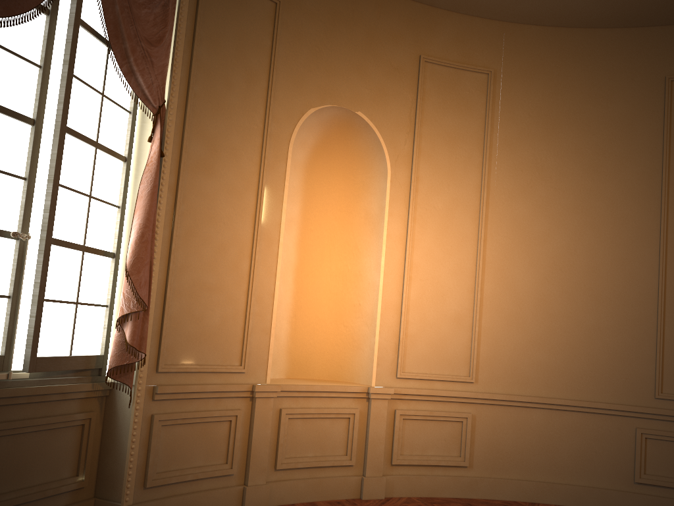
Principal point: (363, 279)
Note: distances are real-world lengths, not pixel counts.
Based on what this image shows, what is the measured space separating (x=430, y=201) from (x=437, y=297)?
0.83 m

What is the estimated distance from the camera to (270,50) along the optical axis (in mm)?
4383

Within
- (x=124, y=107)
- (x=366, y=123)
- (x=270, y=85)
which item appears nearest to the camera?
(x=124, y=107)

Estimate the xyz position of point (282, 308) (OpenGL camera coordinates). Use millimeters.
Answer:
(-678, -234, -4873)

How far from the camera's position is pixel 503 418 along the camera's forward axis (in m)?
5.06

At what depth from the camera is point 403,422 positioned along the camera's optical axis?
4.89m

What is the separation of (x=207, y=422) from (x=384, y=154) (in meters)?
2.58

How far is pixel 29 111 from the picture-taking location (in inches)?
123

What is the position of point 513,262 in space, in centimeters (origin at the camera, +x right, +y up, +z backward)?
(132, 15, -518)

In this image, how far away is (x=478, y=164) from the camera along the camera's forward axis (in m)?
5.22

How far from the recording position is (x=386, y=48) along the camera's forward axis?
5019mm

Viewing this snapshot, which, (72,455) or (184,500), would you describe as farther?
(184,500)

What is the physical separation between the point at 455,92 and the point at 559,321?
87.8 inches

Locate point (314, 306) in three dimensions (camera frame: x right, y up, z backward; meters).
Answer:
(-0.43, -0.23, -5.08)

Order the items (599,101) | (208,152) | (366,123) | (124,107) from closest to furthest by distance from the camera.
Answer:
(124,107) < (208,152) < (366,123) < (599,101)

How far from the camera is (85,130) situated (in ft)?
11.0

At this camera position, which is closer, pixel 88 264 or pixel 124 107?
pixel 88 264

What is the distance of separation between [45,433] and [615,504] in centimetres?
433

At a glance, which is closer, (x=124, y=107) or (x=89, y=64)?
(x=89, y=64)

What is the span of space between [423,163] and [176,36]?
7.39 feet

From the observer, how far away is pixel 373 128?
492cm

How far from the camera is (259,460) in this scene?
4213mm

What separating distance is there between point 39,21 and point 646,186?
470 cm
